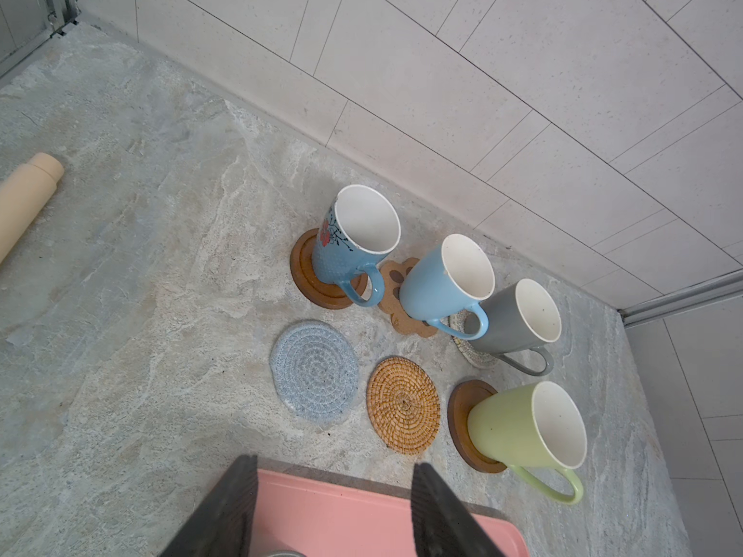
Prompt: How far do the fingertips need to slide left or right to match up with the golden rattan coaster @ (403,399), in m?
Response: right by 0.089 m

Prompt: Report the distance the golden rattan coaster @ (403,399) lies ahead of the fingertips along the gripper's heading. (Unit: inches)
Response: 9.5 in

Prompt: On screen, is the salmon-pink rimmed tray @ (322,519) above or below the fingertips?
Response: below

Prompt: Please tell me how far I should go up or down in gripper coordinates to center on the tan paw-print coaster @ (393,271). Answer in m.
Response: down by 0.110 m

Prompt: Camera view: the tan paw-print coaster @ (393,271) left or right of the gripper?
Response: right

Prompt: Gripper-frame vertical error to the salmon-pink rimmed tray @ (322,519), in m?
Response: down by 0.244 m

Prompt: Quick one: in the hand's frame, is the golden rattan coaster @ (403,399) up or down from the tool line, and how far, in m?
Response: down by 0.212 m

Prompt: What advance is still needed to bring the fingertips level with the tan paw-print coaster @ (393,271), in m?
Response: 0.378 m

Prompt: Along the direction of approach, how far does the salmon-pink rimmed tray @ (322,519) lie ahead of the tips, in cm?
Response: 12.7 cm

